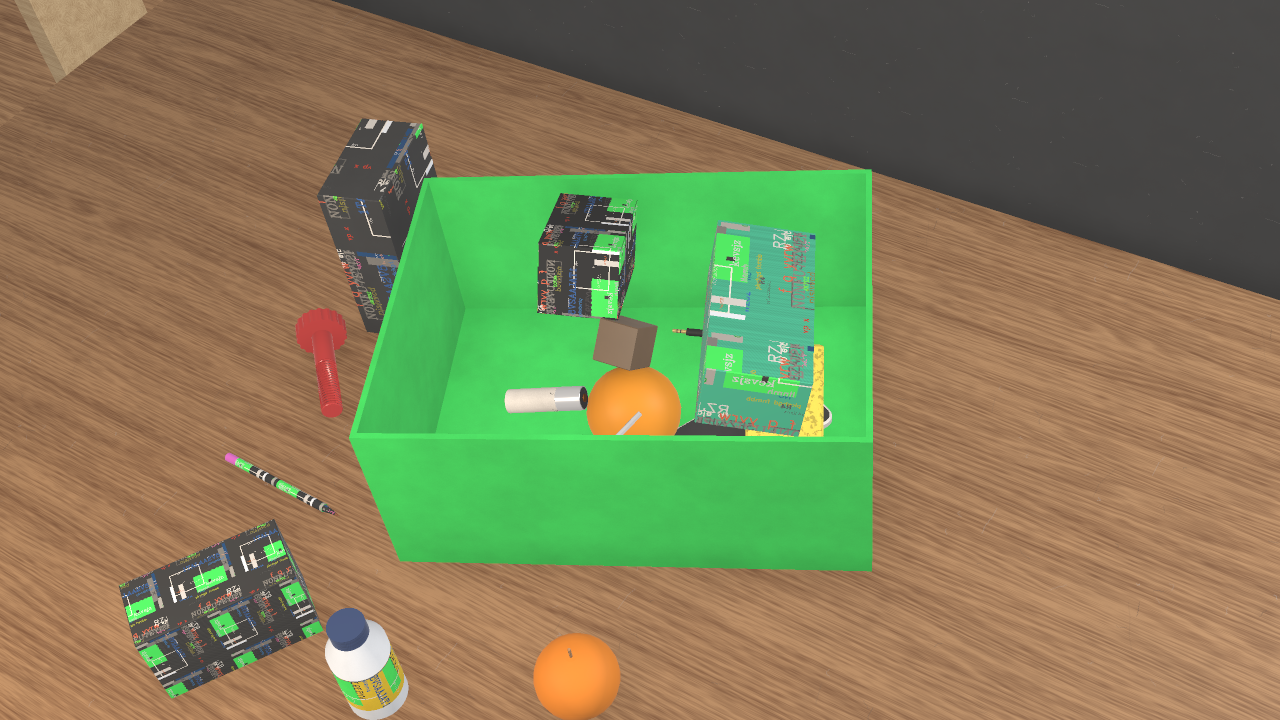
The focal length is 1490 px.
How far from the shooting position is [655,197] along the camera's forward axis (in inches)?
52.26

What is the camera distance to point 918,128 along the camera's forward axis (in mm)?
1462

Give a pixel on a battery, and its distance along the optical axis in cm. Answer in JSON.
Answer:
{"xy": [546, 399], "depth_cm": 127.6}

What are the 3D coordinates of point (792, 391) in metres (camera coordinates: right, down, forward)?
(0.121, 0.025, 1.176)

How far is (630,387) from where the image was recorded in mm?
1256

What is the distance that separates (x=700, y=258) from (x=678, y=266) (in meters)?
0.024

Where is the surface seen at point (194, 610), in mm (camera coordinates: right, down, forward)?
(-349, 196, 1163)

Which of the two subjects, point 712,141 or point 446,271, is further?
point 712,141

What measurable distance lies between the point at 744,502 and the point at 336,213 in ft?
1.529

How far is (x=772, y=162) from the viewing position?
156.1 cm

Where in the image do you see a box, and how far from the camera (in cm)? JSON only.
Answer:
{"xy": [219, 609], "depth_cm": 116.2}

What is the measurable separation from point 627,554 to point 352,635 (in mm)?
242

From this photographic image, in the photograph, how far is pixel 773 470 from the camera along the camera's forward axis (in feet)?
3.693

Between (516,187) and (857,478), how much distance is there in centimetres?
42.5

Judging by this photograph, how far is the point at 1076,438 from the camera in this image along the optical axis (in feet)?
4.199

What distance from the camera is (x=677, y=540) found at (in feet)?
3.966

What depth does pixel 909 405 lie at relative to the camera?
1.325 metres

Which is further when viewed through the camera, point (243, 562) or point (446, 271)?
point (446, 271)

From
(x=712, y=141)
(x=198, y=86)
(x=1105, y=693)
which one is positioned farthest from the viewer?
(x=198, y=86)
